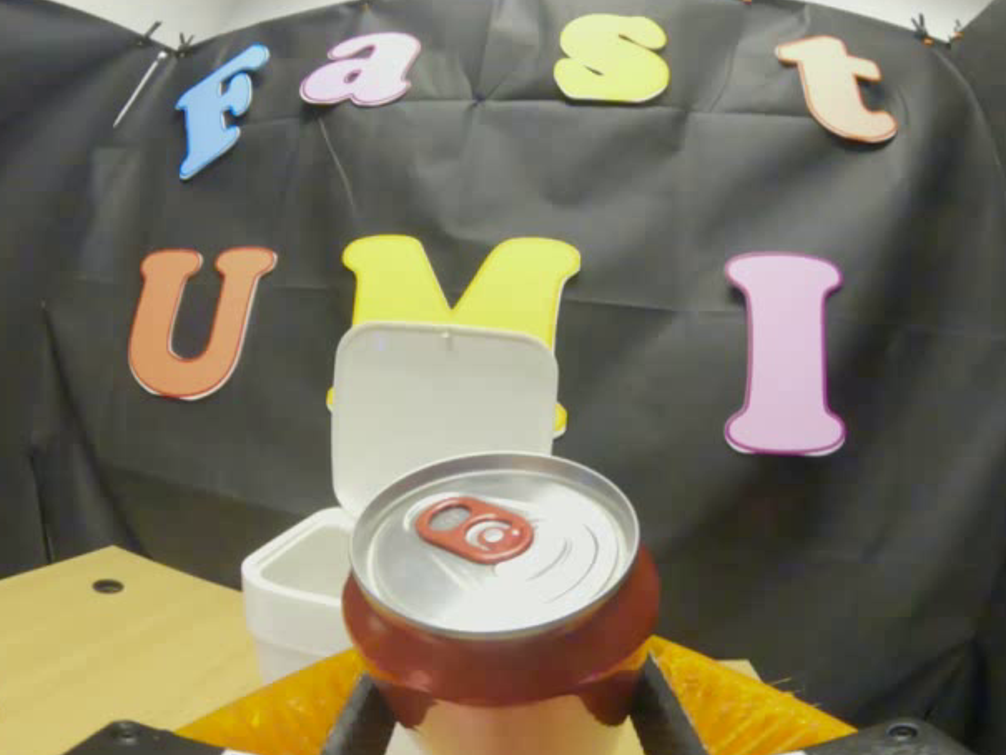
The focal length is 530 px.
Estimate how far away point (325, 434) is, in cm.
72.9
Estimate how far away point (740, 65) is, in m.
0.633
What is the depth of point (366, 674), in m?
0.115
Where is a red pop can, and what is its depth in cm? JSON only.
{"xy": [501, 592], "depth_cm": 9.0}
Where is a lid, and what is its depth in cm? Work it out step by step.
Pixel: (441, 384)
Edge pixels: (333, 417), (552, 417)
Apparent span = 552 - 333 = 219 px
Physical span ≈ 18.6 cm
Depth = focal length · physical span / apparent span = 530 · 18.6 / 219 = 45.0 cm
